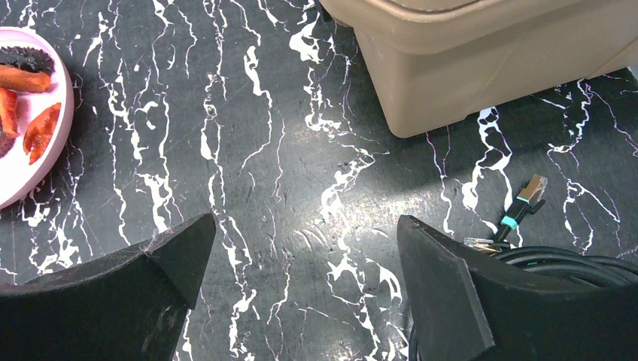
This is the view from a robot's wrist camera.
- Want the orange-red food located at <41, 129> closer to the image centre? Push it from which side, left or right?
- Left.
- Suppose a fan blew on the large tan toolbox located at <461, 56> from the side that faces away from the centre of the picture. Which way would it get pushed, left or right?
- Left.
